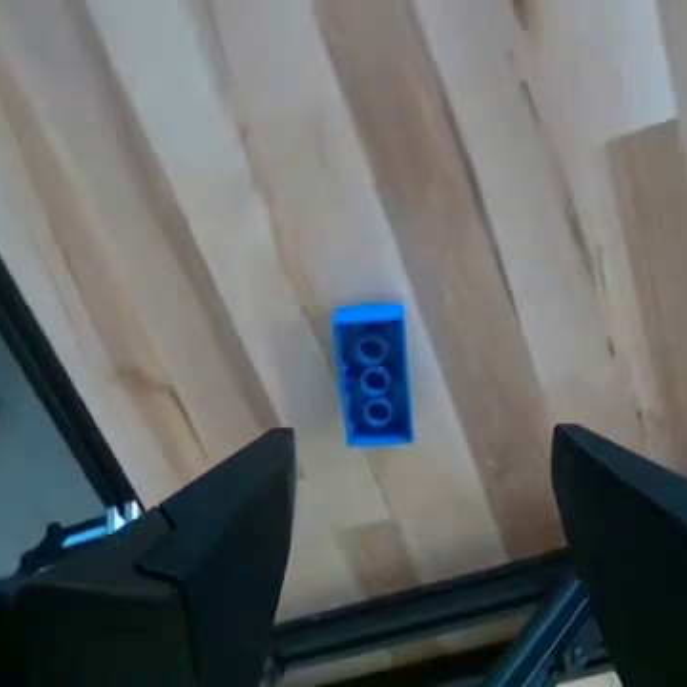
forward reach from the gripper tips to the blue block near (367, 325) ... 6.8 inches
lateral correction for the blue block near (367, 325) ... Left
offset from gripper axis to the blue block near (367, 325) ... Left by 0.5 inches, then down by 1.4 inches
